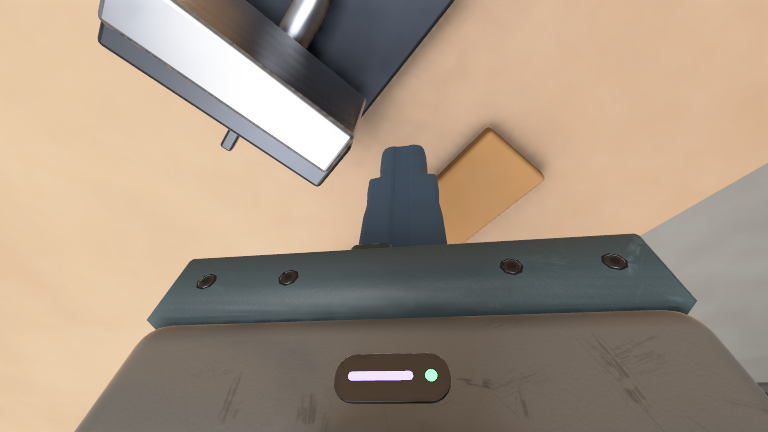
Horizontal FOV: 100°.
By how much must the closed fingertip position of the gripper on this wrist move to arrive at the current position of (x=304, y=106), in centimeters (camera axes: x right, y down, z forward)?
(-4.7, -2.4, -1.4)

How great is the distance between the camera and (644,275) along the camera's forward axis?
6.4cm

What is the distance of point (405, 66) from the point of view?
238 millimetres

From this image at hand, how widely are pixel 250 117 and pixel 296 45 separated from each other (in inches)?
2.26

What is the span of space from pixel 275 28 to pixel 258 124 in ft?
0.202

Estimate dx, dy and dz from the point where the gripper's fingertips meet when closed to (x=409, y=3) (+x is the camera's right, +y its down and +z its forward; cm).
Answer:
(0.5, -10.3, 3.4)

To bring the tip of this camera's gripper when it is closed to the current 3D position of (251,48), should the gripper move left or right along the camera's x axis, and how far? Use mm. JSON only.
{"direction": "left", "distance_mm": 69}

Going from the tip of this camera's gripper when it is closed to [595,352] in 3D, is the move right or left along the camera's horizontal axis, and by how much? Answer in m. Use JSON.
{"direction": "right", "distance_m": 0.024}

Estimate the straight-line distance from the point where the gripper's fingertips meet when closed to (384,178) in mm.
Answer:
34

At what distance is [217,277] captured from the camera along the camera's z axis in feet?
0.258

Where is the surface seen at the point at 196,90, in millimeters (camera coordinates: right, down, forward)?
(-91, -61, 156)

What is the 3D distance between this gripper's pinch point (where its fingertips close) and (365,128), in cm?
12.0

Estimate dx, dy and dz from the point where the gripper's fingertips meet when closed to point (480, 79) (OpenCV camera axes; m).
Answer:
(0.062, -0.076, 0.079)

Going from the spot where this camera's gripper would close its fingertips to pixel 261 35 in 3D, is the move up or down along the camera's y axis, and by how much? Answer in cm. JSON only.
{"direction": "up", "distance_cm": 6.2}

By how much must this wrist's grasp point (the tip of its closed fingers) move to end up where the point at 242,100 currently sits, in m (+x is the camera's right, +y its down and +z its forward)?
(-0.075, -0.026, -0.014)

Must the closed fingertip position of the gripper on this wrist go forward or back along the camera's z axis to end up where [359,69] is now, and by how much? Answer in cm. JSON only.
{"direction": "forward", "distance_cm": 5.9}

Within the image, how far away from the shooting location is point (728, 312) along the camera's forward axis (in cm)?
154.4

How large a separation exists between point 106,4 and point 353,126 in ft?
0.352

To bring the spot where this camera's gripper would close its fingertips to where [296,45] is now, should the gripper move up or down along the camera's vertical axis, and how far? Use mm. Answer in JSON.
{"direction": "up", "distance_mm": 69}

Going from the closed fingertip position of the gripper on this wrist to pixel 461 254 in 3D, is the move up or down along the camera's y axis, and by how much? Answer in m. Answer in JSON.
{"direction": "down", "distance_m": 0.035}
